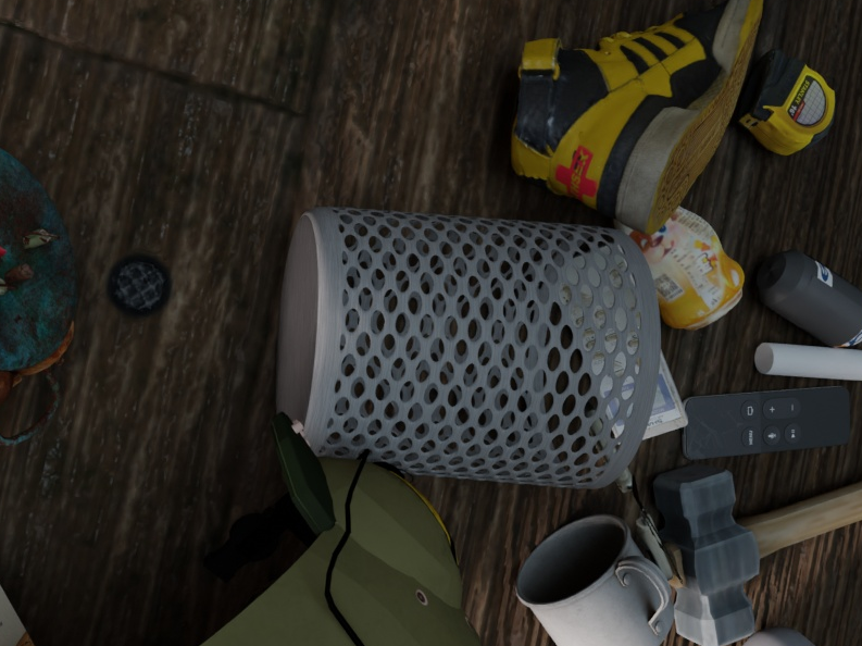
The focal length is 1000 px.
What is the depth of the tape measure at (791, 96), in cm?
71.6
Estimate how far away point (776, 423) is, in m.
0.73
